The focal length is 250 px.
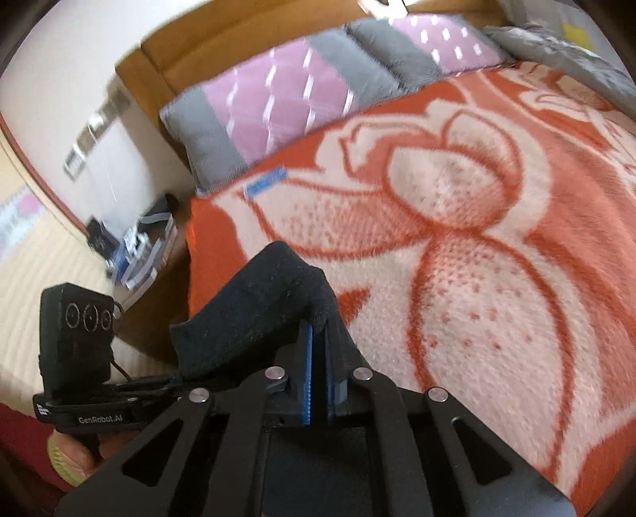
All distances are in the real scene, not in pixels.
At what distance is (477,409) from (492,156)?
325 millimetres

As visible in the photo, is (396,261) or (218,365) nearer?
(218,365)

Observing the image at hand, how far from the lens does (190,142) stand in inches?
21.26

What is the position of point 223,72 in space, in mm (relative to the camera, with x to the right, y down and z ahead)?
(-271, -561, 513)

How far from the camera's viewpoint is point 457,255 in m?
0.214

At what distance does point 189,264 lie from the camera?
57.2 cm

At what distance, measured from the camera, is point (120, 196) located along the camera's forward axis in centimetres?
72.5

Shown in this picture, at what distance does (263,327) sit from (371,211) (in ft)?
0.733

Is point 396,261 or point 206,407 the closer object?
point 206,407

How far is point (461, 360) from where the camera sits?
16.1 centimetres

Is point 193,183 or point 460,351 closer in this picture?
point 460,351

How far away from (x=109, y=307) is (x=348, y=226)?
28.6cm

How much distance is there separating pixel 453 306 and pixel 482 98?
514mm

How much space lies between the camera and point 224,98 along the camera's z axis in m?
0.501

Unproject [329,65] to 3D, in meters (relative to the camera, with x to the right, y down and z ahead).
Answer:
(0.037, -0.536, 0.495)

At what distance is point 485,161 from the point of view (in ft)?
0.859

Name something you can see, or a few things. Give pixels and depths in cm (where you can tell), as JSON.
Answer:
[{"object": "wooden headboard", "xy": [222, 51]}, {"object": "pants", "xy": [254, 306], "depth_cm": 13.4}, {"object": "blanket", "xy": [476, 239], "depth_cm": 21.2}]

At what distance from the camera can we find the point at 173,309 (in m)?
0.628
